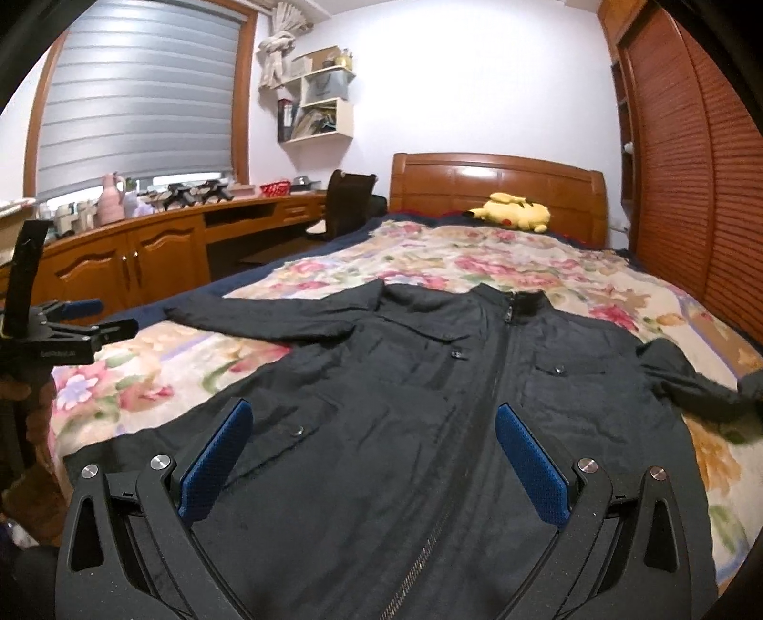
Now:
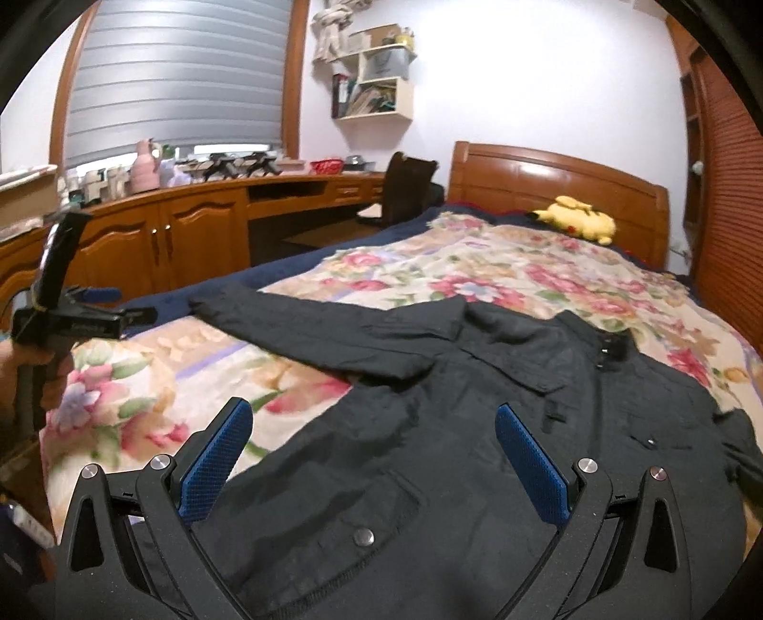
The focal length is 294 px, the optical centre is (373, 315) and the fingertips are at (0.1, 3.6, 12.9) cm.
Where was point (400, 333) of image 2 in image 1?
[330, 310]
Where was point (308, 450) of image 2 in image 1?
[257, 380]
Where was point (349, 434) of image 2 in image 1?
[287, 369]
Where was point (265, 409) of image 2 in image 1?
[230, 371]
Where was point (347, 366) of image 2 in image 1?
[288, 334]
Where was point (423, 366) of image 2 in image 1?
[345, 328]
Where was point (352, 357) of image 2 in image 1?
[292, 329]
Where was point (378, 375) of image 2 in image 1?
[310, 336]
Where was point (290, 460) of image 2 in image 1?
[243, 388]
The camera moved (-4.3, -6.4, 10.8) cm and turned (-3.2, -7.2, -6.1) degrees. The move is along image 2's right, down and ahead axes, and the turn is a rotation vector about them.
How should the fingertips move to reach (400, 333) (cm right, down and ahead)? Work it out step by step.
In image 1: (330, 310)
Lens distortion: small
Without the rotation = (330, 310) rotated by (3.2, 7.2, 6.1) degrees = (369, 291)
Shift in y = 291 - 333 = -42 px
Pixels from centre = 291 - 315 = -24 px
Depth = (focal length × move down - pixels from centre × move ahead) / shift = (294 × (-6.4) - (-24) × 10.8) / (-42) = (-1881.6 - (-259.2)) / (-42) = -1622.4 / (-42) = 38.6 cm
Right of the camera = (x - centre x) × depth / focal length = (400 - 373) × 38.6 / 294 = 3.5 cm
Down from the camera = (y - centre y) × depth / focal length = (333 - 315) × 38.6 / 294 = 2.4 cm
From the fingertips = (right, down, depth) - fingertips = (3.5, 2.4, 38.6) - (0.1, 3.6, 12.9) = (3.4, -1.2, 25.7) cm
Would the fingertips close on that exact spot? no
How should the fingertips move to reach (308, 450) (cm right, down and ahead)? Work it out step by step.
In image 1: (257, 380)
Lens distortion: too large to triangulate
Depth by eye ≈ 21.5 cm
Right of the camera ≈ -5.2 cm
Down from the camera ≈ 10.9 cm
From the fingertips = (right, down, depth) - fingertips = (-5.2, 10.9, 21.5) - (0.1, 3.6, 12.9) = (-5.3, 7.3, 8.6) cm
Would the fingertips close on that exact spot? no
